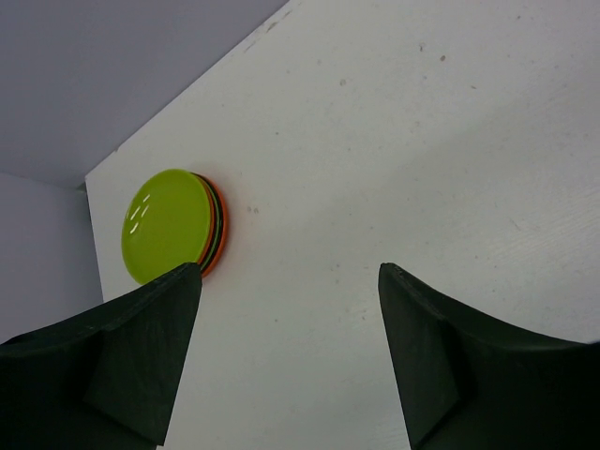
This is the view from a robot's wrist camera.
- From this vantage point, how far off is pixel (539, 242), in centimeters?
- 29.7 cm
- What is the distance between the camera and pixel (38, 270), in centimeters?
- 54.5 cm
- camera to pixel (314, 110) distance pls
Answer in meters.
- 0.426 m
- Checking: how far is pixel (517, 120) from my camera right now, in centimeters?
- 31.9 cm
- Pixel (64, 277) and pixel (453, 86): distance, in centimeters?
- 60.6 cm
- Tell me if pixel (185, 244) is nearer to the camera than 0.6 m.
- yes
